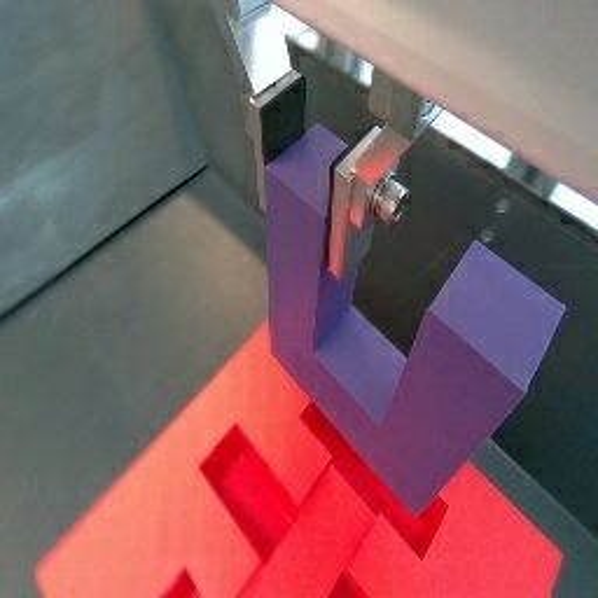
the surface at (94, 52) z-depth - 40.8 centimetres.
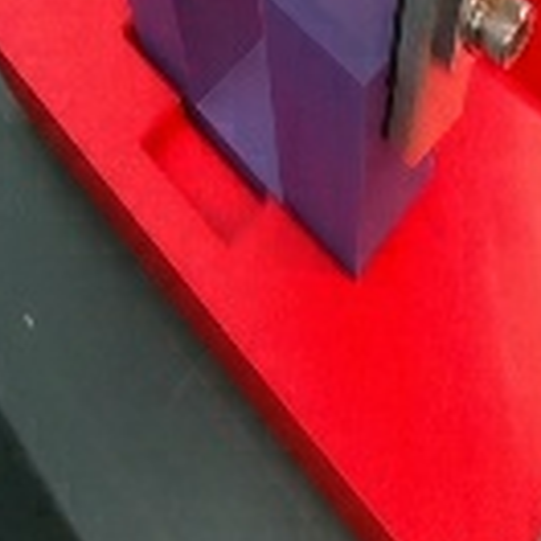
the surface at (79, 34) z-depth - 21.4 centimetres.
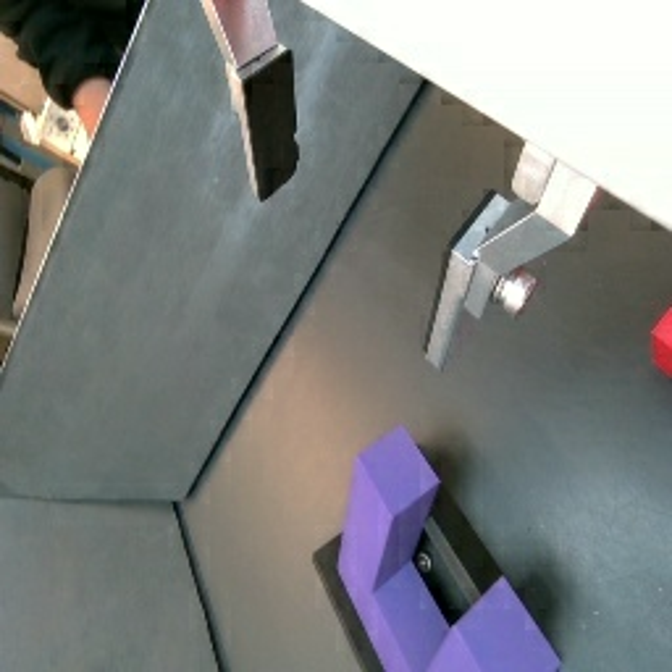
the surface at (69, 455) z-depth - 41.8 centimetres.
